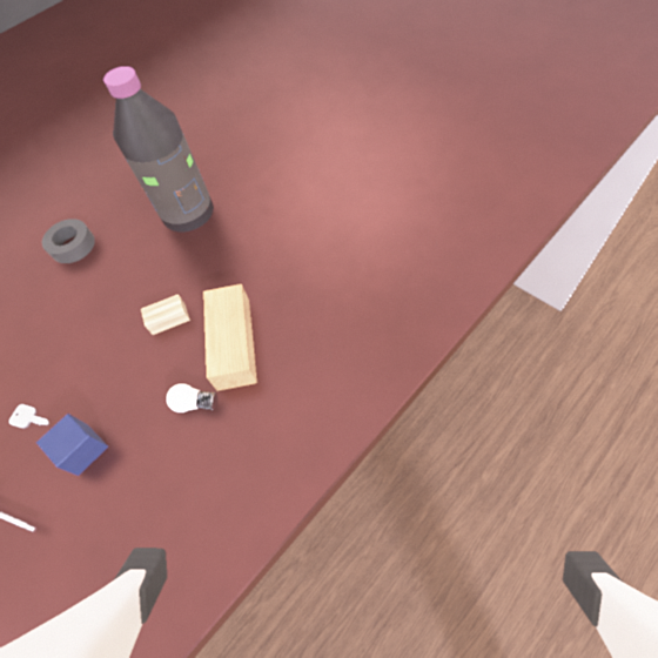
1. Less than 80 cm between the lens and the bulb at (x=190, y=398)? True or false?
true
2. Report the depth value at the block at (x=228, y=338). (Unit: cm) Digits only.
46.5
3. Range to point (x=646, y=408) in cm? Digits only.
125.2
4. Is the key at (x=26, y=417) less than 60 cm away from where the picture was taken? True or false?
true
